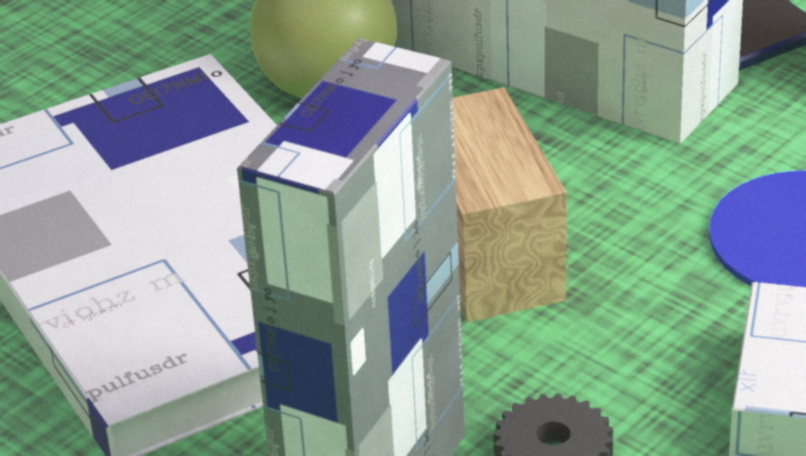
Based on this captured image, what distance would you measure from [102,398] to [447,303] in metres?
0.155

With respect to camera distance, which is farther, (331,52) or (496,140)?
(331,52)

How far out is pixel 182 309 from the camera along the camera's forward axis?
958 millimetres

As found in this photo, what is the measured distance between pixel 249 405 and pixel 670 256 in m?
0.207

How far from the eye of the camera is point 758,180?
41.11 inches

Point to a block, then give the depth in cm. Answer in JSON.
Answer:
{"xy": [506, 211], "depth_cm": 94.7}

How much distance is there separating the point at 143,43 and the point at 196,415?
30.2 cm

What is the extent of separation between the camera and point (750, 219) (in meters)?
1.020

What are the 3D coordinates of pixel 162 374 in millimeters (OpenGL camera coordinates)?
(-100, -61, -925)

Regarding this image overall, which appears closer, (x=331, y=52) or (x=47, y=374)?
(x=47, y=374)

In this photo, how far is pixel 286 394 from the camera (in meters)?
0.817

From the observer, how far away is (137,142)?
3.469 ft

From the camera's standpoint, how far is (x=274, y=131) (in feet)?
2.543

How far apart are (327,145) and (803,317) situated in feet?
0.847

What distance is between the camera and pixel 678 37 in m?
1.040

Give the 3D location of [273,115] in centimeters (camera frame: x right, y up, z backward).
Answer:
(-6.5, 5.6, -111.1)

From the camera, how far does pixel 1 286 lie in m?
0.992
